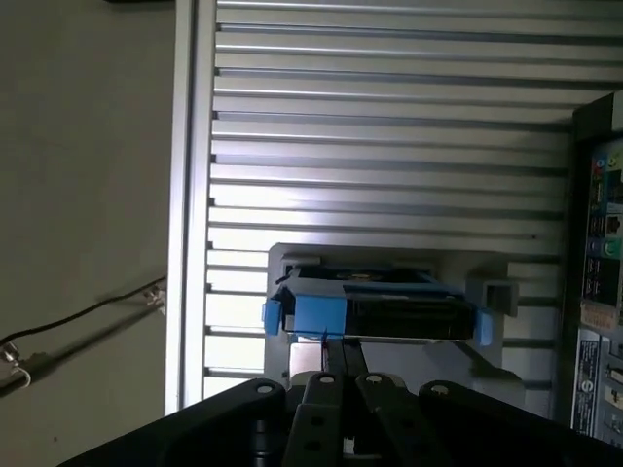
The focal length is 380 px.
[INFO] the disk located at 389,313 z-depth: 196 mm
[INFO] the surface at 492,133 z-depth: 344 mm
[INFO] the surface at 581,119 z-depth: 317 mm
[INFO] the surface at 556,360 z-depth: 344 mm
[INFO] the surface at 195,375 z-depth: 358 mm
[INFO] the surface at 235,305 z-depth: 355 mm
